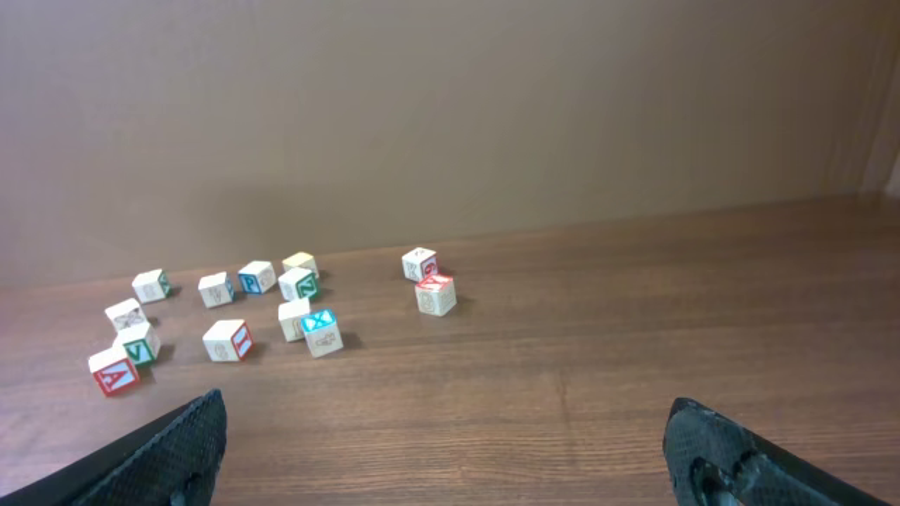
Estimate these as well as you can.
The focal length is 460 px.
Q1. If the fingertips moved straight toward the horse cube @ (436, 290) and could travel 62 centimetres, would they reach it? Write 1 for yes and 0 for no.
A1. 1

Q2. Looking at the picture, is the pale cube @ (291, 309) to the right or to the left of the fingertips?
A2. left

